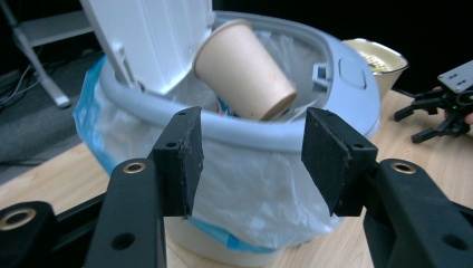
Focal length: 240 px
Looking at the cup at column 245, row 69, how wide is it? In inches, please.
2.3 inches.
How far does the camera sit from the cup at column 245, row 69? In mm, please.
205 millimetres.
